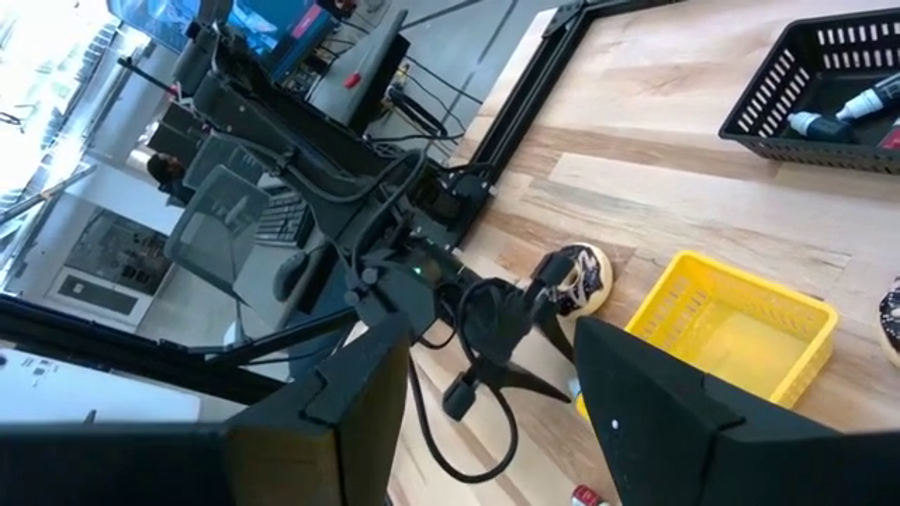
Query: Camera view: the basket at (833, 56) left or right of the gripper?
Result: right
Query: From the fingertips, how far forward (along the gripper axis) is the basket at (833, 56), in centimeters? Number only.
Result: 31.3
